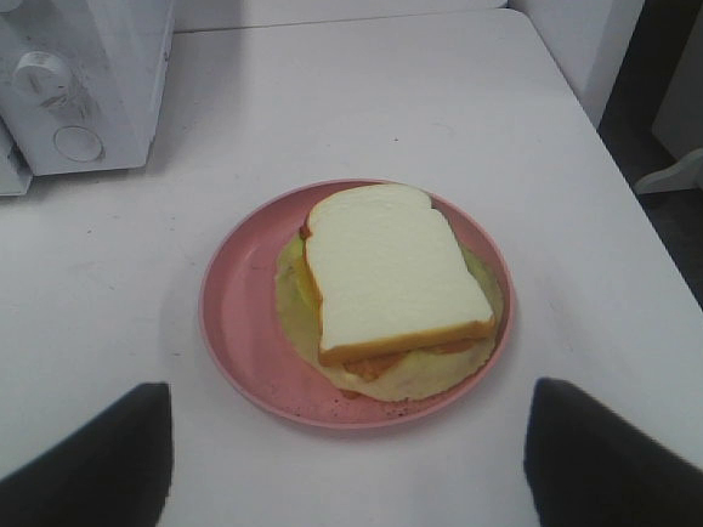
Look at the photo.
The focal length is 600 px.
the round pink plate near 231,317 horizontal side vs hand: left
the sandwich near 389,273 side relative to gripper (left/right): right
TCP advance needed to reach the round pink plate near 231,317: 28.2 cm
